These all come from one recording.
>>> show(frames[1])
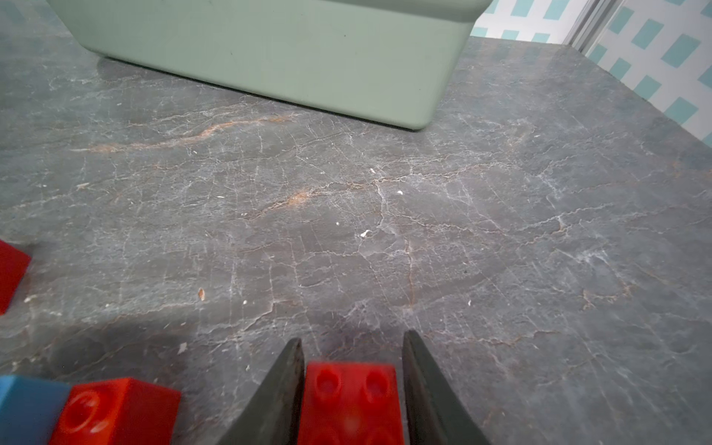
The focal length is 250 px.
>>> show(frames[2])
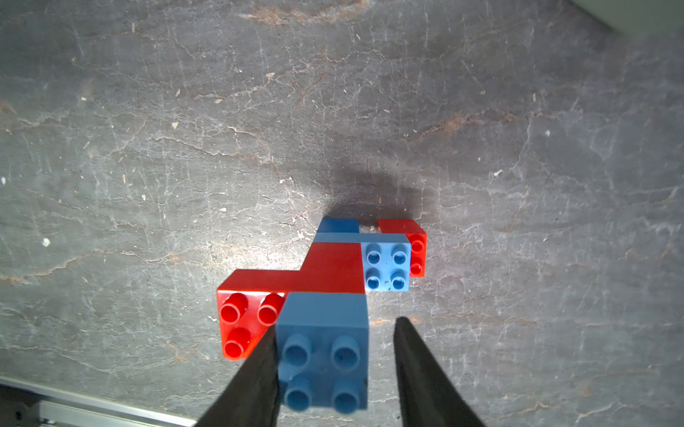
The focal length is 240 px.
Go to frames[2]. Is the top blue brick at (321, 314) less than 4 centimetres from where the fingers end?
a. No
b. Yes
b
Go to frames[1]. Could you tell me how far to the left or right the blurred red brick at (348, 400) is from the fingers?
0.1 centimetres to the left
